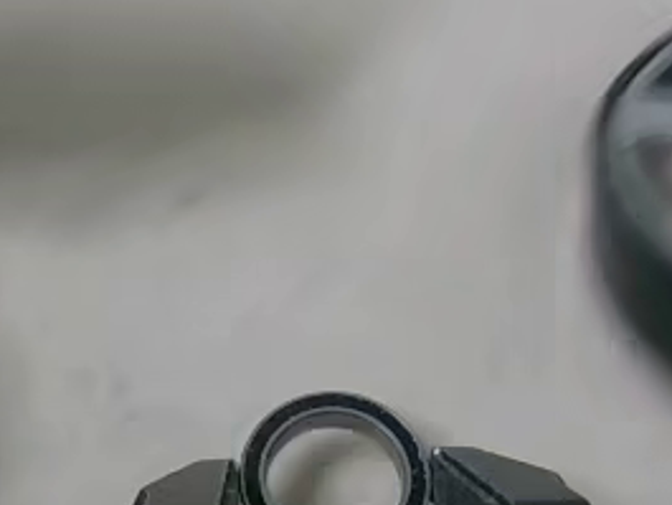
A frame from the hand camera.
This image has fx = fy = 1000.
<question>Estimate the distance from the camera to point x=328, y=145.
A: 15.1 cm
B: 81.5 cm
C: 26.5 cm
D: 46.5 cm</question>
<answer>A</answer>
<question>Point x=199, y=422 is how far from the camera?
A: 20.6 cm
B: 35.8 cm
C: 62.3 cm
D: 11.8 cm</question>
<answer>D</answer>
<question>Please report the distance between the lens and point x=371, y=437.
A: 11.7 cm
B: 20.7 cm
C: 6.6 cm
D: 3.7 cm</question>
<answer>A</answer>
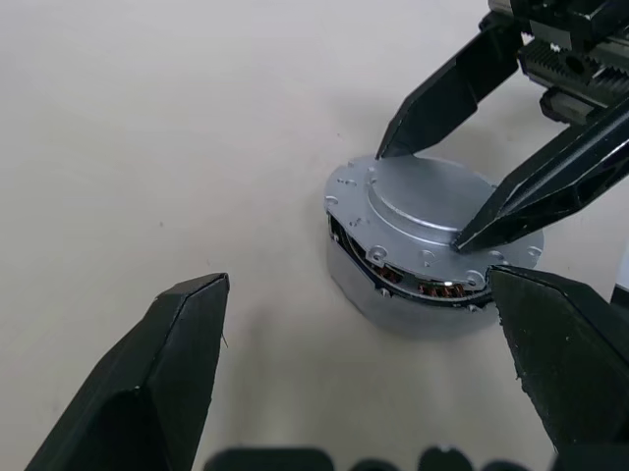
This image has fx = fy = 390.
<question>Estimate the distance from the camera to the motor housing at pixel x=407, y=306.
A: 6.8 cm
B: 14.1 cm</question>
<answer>B</answer>
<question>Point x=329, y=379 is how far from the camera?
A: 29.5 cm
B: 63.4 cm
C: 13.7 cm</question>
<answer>C</answer>
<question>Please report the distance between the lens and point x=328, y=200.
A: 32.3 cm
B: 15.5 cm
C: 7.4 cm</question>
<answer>B</answer>
